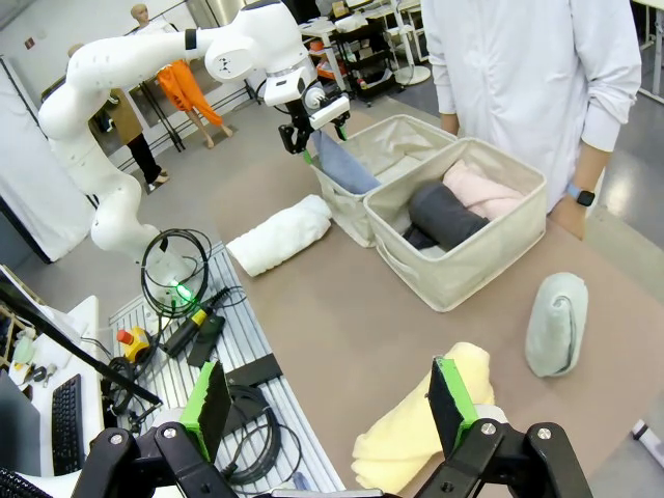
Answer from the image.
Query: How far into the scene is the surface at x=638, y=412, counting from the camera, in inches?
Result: 15.4 in
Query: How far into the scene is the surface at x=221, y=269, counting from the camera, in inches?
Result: 44.1 in
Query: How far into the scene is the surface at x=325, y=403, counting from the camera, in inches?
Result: 23.2 in
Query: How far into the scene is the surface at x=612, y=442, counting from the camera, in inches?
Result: 15.1 in
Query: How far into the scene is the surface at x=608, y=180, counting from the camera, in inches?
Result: 68.5 in
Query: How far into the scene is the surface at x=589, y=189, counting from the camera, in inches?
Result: 24.5 in
